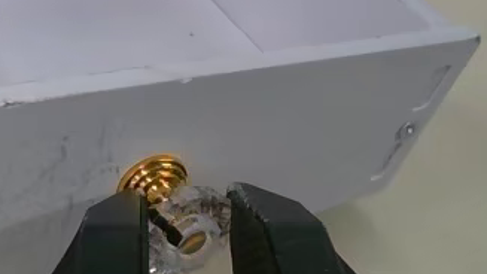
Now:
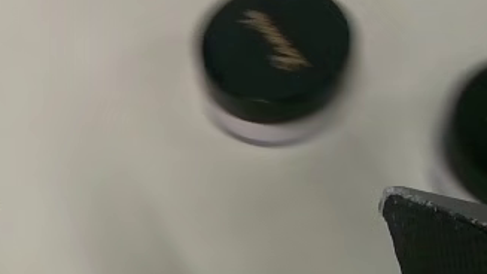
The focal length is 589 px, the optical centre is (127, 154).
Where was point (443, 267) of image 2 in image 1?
on the gripper
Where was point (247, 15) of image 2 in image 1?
out of view
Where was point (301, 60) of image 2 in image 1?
out of view
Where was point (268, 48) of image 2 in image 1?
out of view
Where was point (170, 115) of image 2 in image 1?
out of view
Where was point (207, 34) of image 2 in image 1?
out of view
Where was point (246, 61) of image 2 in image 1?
out of view
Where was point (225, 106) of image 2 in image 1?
out of view
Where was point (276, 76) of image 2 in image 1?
out of view
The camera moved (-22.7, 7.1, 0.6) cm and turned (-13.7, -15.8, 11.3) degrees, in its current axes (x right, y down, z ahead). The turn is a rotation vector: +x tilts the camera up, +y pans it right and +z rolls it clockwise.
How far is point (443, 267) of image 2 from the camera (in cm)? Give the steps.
Same point in image 1: it moves with the camera, so can't triangulate
Depth: about 8.2 cm
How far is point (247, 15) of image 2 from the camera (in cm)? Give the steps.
Same point in image 1: out of view, so can't triangulate
Depth: about 19.7 cm
